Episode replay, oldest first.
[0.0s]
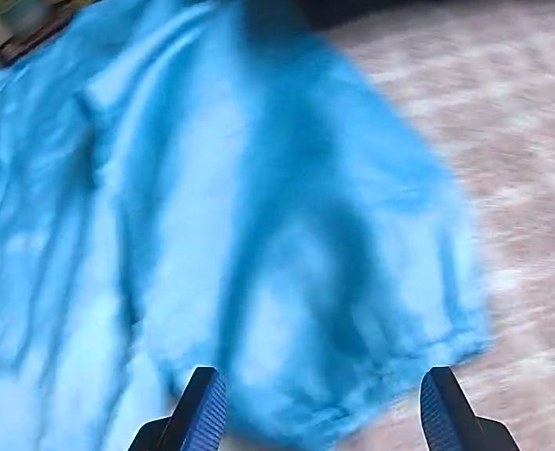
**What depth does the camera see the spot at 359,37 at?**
28.7 cm.

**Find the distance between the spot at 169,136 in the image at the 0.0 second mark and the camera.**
27.6 cm, roughly.

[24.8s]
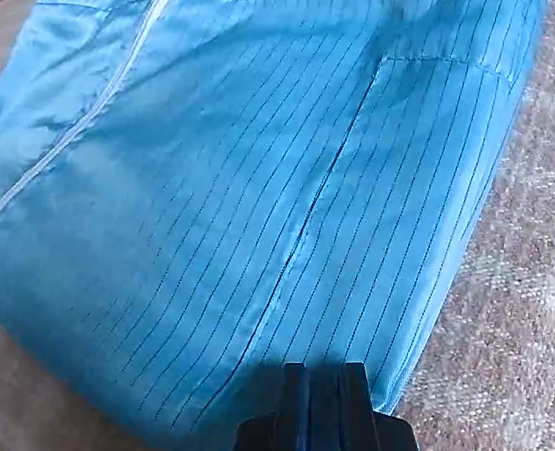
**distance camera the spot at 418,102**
It's 14.9 cm away.

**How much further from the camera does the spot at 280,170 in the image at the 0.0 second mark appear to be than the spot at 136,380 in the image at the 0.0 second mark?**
4.3 cm, approximately.

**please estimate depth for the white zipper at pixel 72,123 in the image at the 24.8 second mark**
Maybe 20.6 cm.

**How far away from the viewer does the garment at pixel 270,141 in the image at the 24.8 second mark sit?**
Close to 16.2 cm.

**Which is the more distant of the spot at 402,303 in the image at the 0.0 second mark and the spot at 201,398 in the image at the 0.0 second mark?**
Looks like the spot at 402,303 in the image at the 0.0 second mark.

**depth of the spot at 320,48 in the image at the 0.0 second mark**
Close to 29.1 cm.

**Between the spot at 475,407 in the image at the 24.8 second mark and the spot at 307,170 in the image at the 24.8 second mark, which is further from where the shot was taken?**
The spot at 307,170 in the image at the 24.8 second mark, I'd say.

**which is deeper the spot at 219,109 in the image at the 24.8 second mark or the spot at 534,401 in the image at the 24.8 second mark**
My answer is the spot at 219,109 in the image at the 24.8 second mark.

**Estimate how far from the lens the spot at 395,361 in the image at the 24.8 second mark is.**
Roughly 11.6 cm from the viewpoint.

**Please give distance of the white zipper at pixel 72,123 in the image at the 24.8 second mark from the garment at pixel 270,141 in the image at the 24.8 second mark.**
It comes to 10.5 cm.

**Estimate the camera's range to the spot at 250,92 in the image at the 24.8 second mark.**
That's 17.6 cm.

